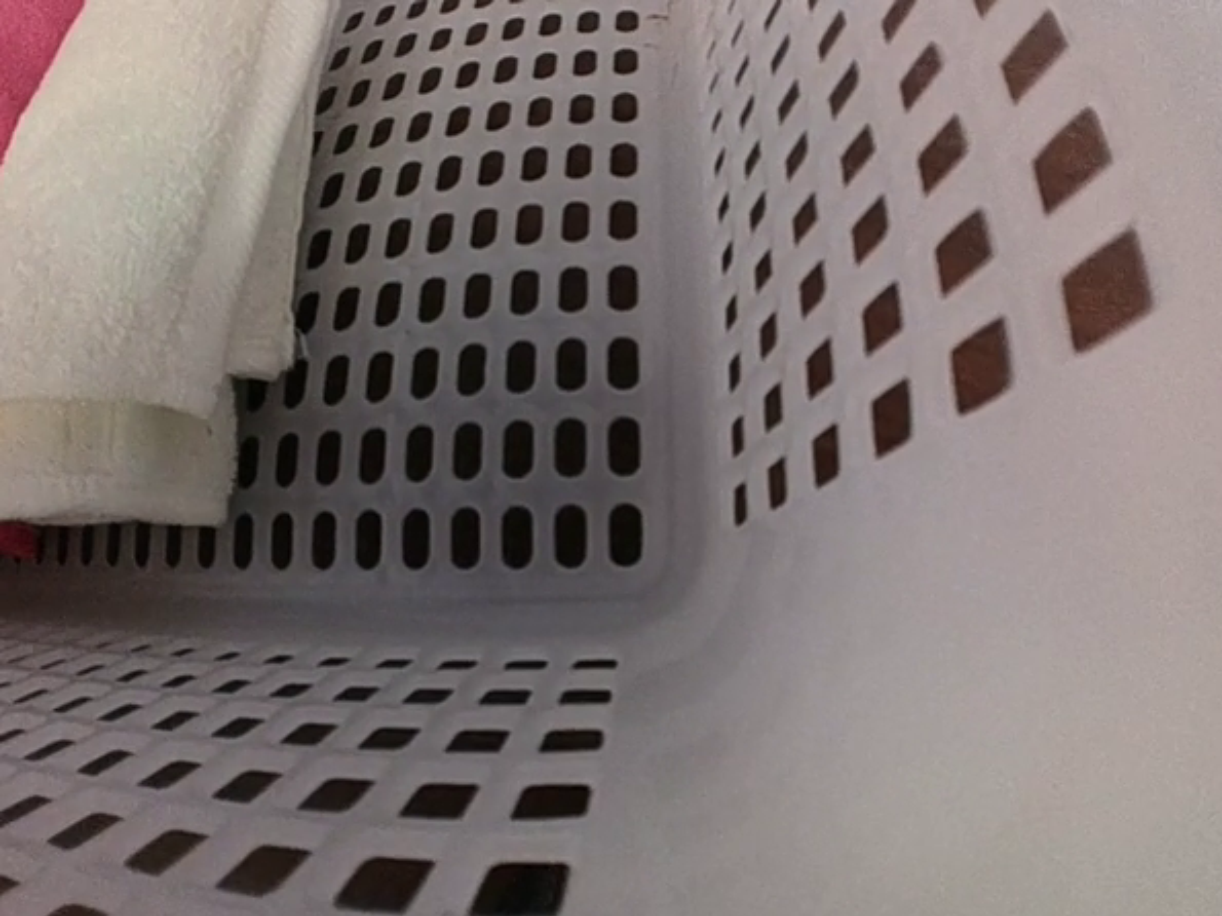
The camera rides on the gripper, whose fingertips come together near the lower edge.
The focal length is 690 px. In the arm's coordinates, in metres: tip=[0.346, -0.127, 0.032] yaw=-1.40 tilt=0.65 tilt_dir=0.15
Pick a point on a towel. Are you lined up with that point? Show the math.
Towel: at (93, 251)
Spot straight below the gripper: (679, 840)
Gap right in the image ≈ -0.095 m
Gap up in the image ≈ 0.088 m
Image right, in the arm's axes = (cos(yaw), sin(yaw)) = (cos(-1.40), sin(-1.40)) = (0.170, -0.985)
Image up, in the arm's axes = (-sin(yaw), cos(yaw)) = (0.985, 0.170)
Move = gap right × image right + gap up × image up = -0.095 × (0.170, -0.985) + 0.088 × (0.985, 0.170) = (0.071, 0.109) m
Goal = tip + move = (0.346, -0.127) + (0.071, 0.109) = (0.417, -0.018) m
Distance to move = √(0.071² + 0.109²) = 0.130 m
Lined up (within 0.02 m)? 0.130 ≥ 0.02, so no
